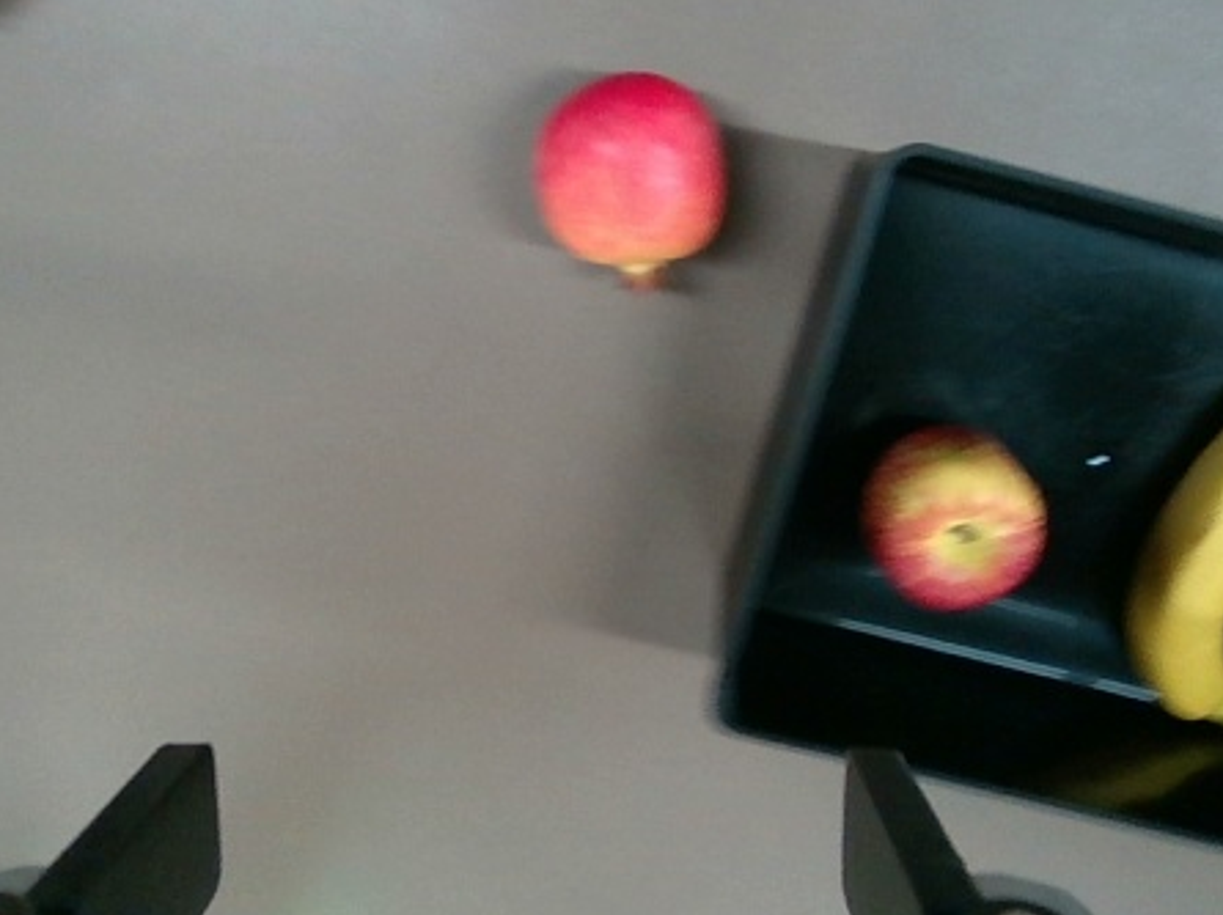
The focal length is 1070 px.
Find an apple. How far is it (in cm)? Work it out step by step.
Position in the image: (952, 506)
Endpoints: (896, 442), (1008, 591)
Size in the image = √((1008 − 896)² + (591 − 442)²) = 186 px
True size ≈ 7.7 cm
Depth = focal length × true size / size in the image = 1070 × 7.7 / 186 = 44.3 cm
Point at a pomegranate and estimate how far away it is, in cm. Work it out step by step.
Position in the image: (627, 163)
Endpoints: (630, 72), (630, 284)
Size in the image = 284 − 72 = 212 px
True size ≈ 8.3 cm
Depth = focal length × true size / size in the image = 1070 × 8.3 / 212 = 41.9 cm
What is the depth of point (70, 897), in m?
0.12
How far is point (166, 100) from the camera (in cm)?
46.9
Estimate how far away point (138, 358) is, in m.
0.51
